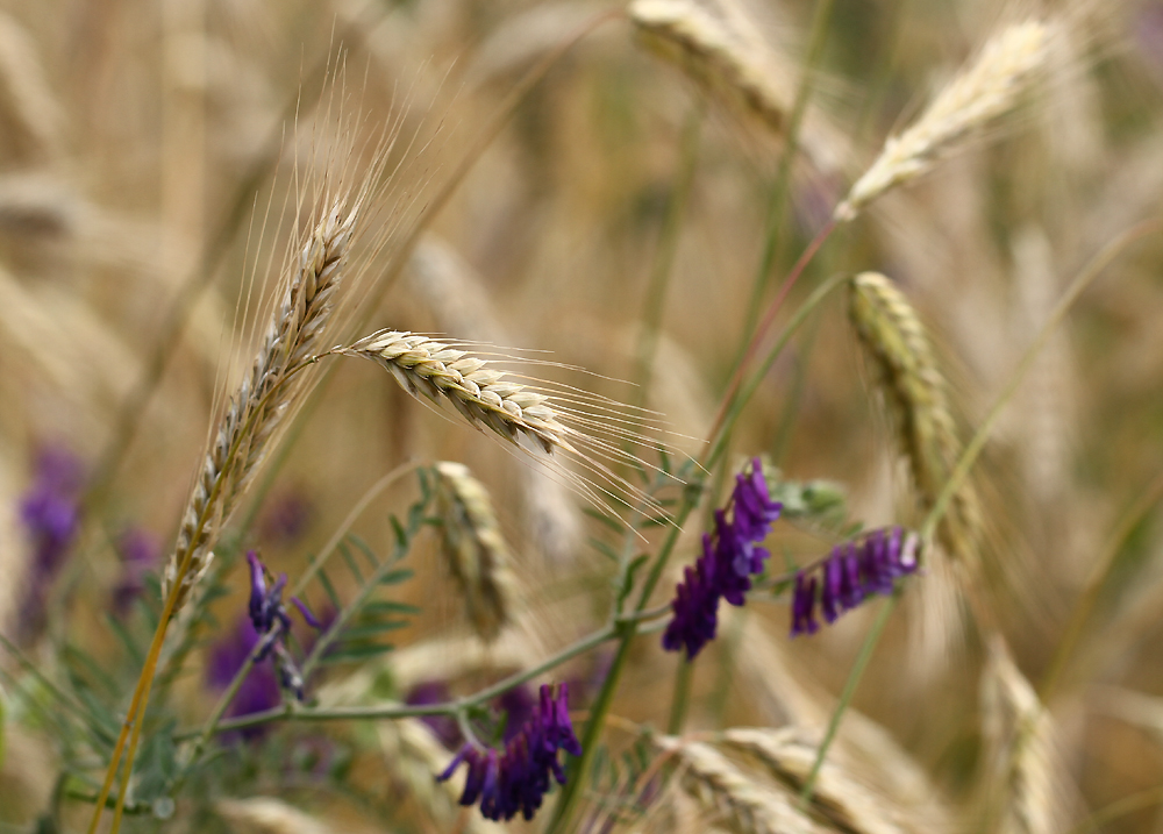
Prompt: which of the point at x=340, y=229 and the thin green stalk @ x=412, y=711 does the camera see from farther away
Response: The thin green stalk @ x=412, y=711.

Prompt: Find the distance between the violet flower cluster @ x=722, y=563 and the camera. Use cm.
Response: About 28.6 cm.

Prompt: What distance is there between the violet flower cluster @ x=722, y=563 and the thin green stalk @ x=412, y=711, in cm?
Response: About 7.9 cm.

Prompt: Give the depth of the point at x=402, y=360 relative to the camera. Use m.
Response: About 0.256 m.

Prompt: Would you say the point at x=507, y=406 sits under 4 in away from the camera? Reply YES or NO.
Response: NO.

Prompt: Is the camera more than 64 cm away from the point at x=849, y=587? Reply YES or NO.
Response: NO.

